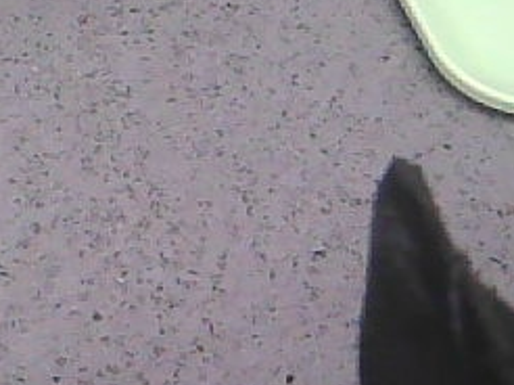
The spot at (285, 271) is 0.0 cm above the table.
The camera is 29.7 cm above the table.
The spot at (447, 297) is 20.6 cm above the table.
